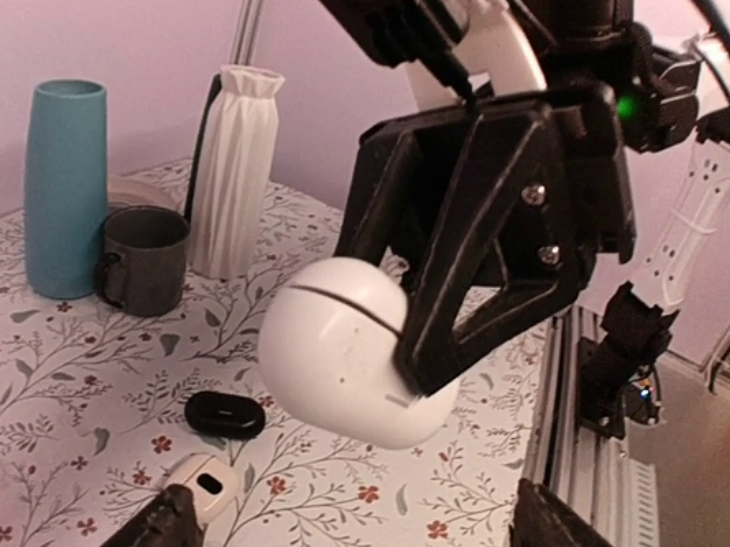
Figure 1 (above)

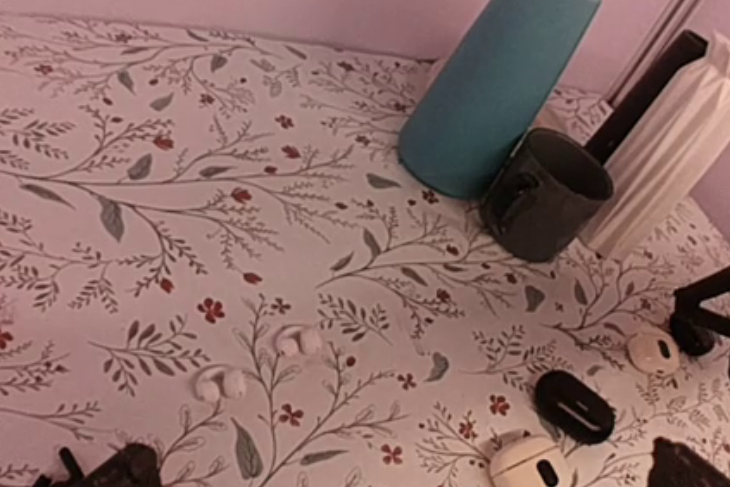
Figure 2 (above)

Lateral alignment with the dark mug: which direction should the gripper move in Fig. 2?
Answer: right
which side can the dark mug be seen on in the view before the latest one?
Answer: left
